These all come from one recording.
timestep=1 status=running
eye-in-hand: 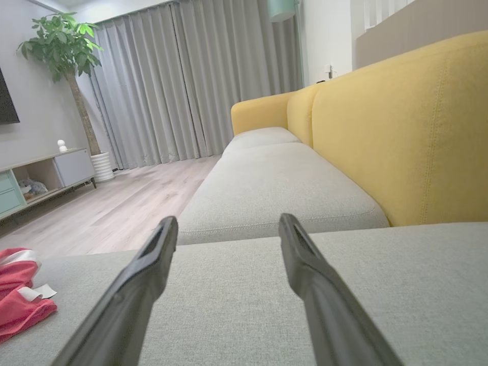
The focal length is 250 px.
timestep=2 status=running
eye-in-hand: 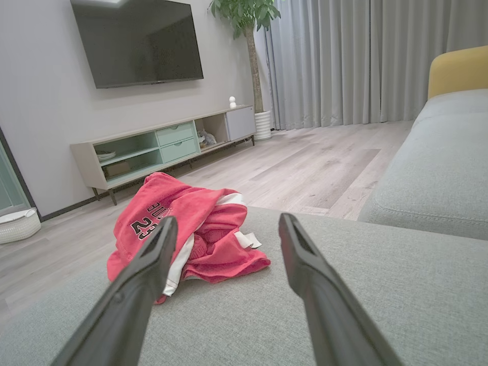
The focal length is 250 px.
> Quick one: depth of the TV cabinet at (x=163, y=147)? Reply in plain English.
Maybe 7.2 feet.
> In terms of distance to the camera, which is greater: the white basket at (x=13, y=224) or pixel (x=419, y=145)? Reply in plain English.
The white basket at (x=13, y=224) is further.
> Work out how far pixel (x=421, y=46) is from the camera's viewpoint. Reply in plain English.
The depth is 9.6 feet.
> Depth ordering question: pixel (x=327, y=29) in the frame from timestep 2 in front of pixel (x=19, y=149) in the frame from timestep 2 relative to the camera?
no
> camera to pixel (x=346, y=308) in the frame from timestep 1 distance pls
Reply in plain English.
0.2 feet.
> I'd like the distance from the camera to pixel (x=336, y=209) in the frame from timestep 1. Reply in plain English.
Roughly 2.1 feet from the viewpoint.
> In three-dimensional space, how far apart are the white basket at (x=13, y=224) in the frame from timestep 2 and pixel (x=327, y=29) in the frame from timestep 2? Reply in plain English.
Somewhere around 12.7 feet.
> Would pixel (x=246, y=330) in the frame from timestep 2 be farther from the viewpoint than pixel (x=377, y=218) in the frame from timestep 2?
no
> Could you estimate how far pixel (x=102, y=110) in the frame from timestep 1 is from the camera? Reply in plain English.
The depth is 12.2 feet.
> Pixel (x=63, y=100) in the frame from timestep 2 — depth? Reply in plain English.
It's about 6.1 feet away.
